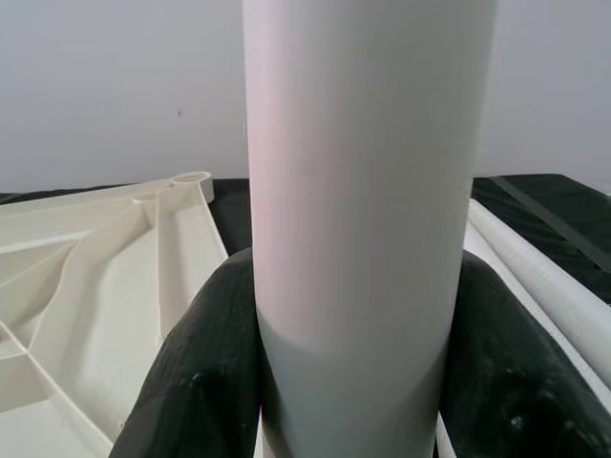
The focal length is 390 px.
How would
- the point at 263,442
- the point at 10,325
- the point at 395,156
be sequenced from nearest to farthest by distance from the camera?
1. the point at 395,156
2. the point at 263,442
3. the point at 10,325

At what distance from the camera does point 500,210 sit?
1.510ft

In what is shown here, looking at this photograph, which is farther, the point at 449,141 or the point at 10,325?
the point at 10,325

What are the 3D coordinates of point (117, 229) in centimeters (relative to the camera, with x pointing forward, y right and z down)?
(39.0, -19.1, 0.5)

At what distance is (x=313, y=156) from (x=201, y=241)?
12.38 inches

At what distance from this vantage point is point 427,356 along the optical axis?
0.063m

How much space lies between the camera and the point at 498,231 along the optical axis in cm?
34.5

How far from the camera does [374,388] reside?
6.2 cm

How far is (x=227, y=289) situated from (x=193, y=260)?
265mm

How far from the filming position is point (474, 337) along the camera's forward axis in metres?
0.061

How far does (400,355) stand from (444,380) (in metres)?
0.014

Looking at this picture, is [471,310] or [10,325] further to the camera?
[10,325]

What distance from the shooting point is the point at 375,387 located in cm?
6.2

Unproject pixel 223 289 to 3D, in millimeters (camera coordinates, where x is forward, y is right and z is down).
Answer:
(68, -15, 12)

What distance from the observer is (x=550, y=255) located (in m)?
0.350

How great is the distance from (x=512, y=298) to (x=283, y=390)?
0.138 feet

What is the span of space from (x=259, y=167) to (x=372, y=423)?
0.046 metres

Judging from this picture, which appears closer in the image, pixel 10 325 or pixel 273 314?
pixel 273 314

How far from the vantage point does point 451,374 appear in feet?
0.218

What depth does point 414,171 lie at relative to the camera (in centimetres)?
5.5

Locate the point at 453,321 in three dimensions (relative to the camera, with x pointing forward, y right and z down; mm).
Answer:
(66, 25, 17)

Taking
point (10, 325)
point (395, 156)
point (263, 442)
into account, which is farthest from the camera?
point (10, 325)
